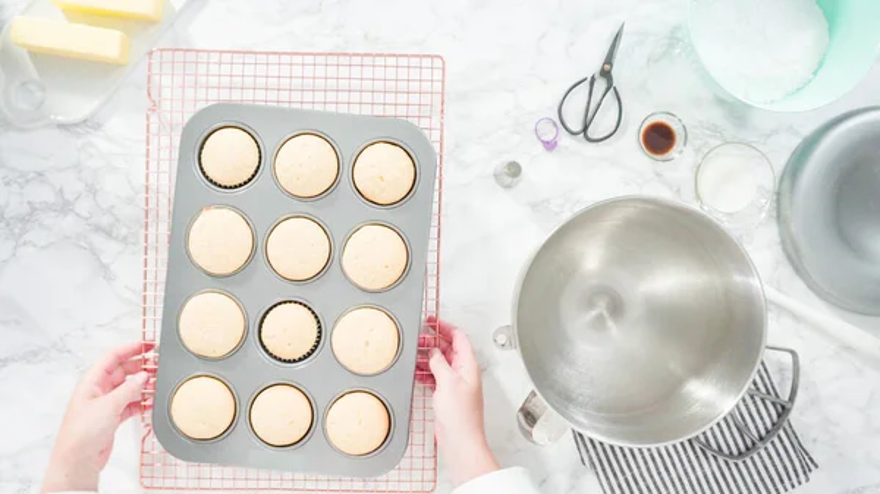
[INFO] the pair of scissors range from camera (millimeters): 1113
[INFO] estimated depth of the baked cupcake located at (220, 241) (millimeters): 963
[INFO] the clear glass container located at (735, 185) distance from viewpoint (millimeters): 1110
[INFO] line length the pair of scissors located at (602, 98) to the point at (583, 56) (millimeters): 56
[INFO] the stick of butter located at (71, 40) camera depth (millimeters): 1075
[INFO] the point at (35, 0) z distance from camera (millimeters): 1100
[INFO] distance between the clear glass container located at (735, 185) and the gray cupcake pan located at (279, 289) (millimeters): 488
